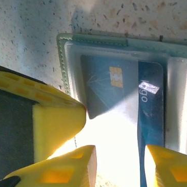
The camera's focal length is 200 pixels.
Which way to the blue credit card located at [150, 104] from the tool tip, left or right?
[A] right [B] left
A
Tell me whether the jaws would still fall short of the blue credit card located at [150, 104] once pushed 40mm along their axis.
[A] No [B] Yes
A
